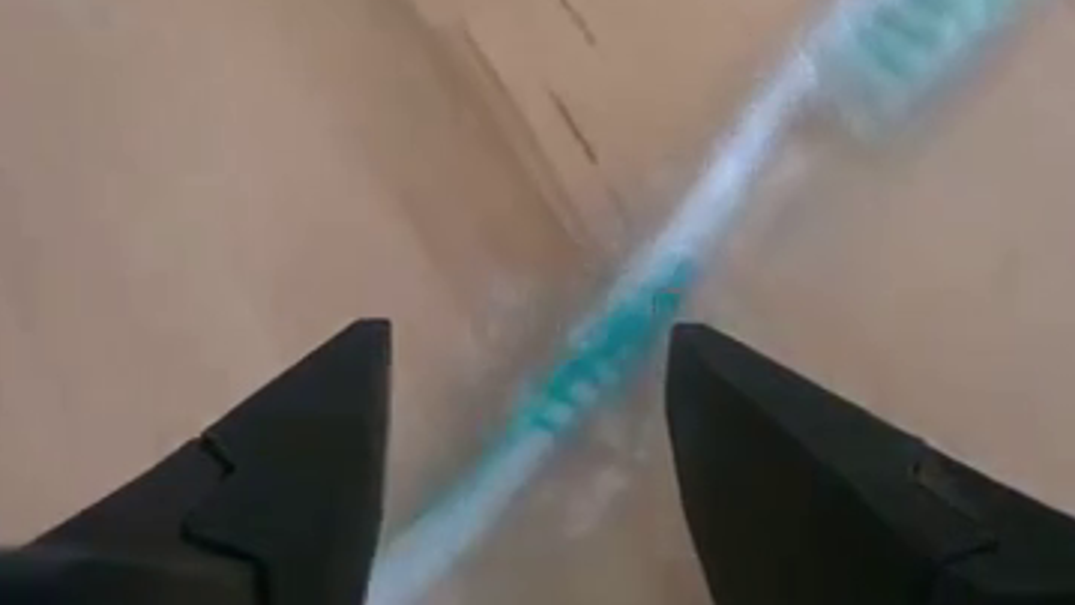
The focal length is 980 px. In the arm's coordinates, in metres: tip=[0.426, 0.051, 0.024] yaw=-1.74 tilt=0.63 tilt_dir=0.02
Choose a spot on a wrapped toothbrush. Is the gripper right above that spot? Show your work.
Wrapped toothbrush: at (735, 202)
Going straight down, the gripper lands at: (558, 376)
Error right in the picture ≈ 0.027 m
Error up in the picture ≈ 0.026 m
Picture right, in the arm's axes = (cos(yaw), sin(yaw)) = (cos(-1.74), sin(-1.74)) = (-0.168, -0.986)
Picture up, in the arm's axes = (-sin(yaw), cos(yaw)) = (0.986, -0.168)
Move = error right × picture right + error up × picture up = 0.027 × (-0.168, -0.986) + 0.026 × (0.986, -0.168) = (0.021, -0.031) m
Goal = tip + move = (0.426, 0.051) + (0.021, -0.031) = (0.447, 0.020) m
Length of the move = √(0.021² + (-0.031)²) = 0.037 m
Lined up (within 0.02 m)? 0.037 ≥ 0.02, so no
